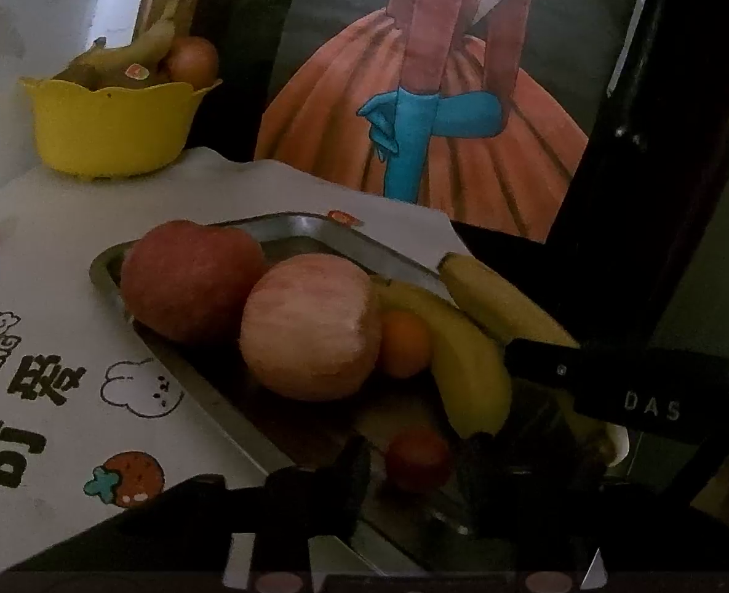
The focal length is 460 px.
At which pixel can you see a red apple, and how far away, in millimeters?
[187,279], 183 millimeters

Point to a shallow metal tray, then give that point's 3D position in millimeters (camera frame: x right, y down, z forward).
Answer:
(298, 228), at (-54, -56, 373)

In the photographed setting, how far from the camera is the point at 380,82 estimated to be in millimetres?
735

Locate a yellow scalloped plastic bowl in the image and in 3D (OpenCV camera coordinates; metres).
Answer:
(107, 129), at (-0.234, -0.154, 0.351)

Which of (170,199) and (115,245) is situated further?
(170,199)

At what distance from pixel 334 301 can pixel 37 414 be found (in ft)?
0.45

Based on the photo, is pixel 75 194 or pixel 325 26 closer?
pixel 75 194

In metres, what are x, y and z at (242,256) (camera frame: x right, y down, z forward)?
(-0.055, -0.018, 0.201)

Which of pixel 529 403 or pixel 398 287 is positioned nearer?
pixel 529 403

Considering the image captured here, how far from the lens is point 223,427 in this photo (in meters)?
0.16

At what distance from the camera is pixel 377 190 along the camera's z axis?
0.83m

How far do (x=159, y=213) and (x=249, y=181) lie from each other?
14.3 centimetres

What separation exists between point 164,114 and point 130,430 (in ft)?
1.06

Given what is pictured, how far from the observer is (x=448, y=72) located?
732mm

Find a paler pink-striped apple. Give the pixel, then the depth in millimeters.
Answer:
(310, 326), 171 millimeters

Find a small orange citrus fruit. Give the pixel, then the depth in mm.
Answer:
(405, 343), 220 mm

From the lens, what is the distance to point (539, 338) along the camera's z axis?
208 mm

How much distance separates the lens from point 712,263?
0.61 metres

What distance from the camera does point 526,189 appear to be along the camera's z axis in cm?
85.0

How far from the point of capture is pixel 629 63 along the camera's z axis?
2.386 feet

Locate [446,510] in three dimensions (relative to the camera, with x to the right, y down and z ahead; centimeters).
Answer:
(3.1, 8.3, 16.4)

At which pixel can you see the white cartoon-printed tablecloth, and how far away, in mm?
(42, 384), 170 mm

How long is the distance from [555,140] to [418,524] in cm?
83.3
